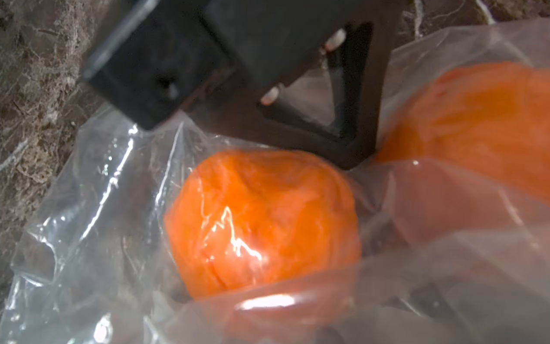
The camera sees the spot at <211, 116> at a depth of 7.7 cm.
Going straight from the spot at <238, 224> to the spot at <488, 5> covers 22.0 cm.
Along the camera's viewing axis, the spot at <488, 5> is 21.1 cm out.
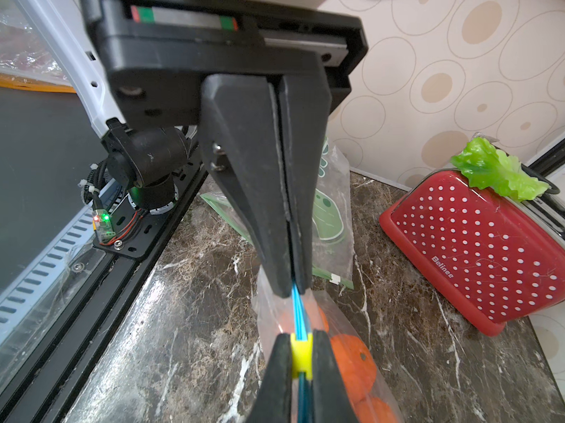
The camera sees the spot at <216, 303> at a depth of 34.9 cm.
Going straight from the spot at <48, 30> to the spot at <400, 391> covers 57.7 cm.
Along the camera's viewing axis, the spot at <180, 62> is 7.3 cm out.
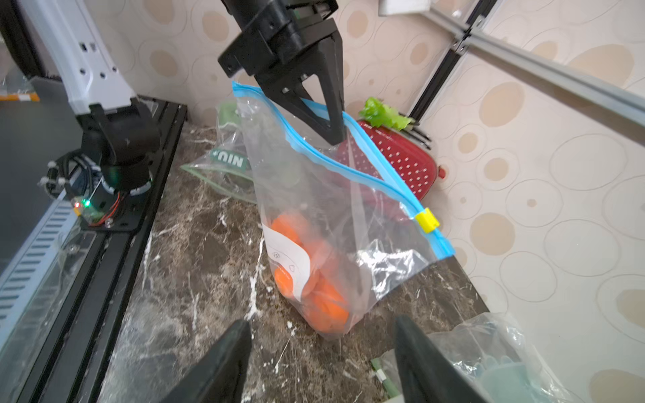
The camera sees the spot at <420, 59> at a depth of 70.6 cm.
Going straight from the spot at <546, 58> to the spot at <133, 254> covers 88.9 cm.
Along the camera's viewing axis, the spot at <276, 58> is 15.4 cm out.
